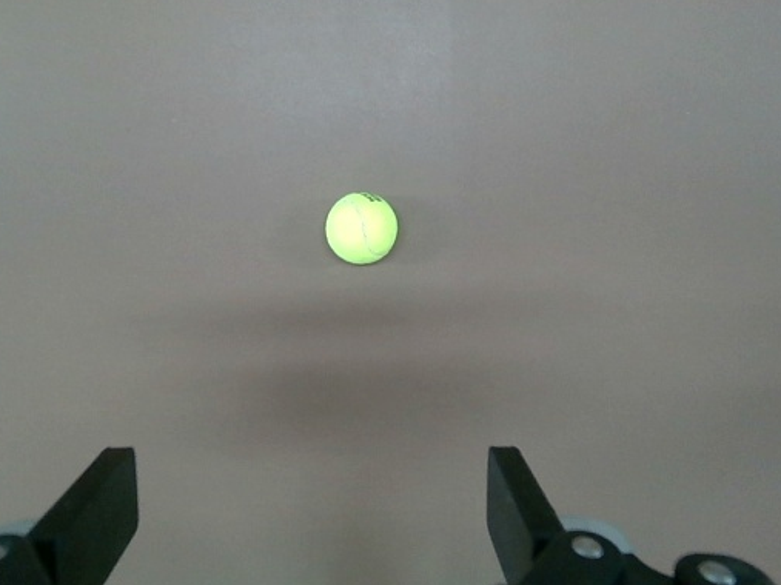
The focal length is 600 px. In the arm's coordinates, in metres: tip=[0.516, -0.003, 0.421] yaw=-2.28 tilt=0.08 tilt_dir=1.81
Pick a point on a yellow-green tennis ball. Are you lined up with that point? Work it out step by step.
Yellow-green tennis ball: at (362, 223)
Where the gripper would land: (358, 239)
Gap right in the image ≈ 0.004 m
Gap up in the image ≈ 0.014 m
Image right, in the arm's axes = (cos(yaw), sin(yaw)) = (cos(-2.28), sin(-2.28)) = (-0.651, -0.759)
Image up, in the arm's axes = (-sin(yaw), cos(yaw)) = (0.759, -0.651)
Move = gap right · image right + gap up · image up = 0.004 · (-0.651, -0.759) + 0.014 · (0.759, -0.651) = (0.008, -0.012) m
New position = tip + move = (0.516, -0.003) + (0.008, -0.012) = (0.524, -0.015) m
Distance to move = √(0.008² + (-0.012)²) = 0.014 m
Lined up (within 0.02 m)? 0.014 < 0.02, so yes
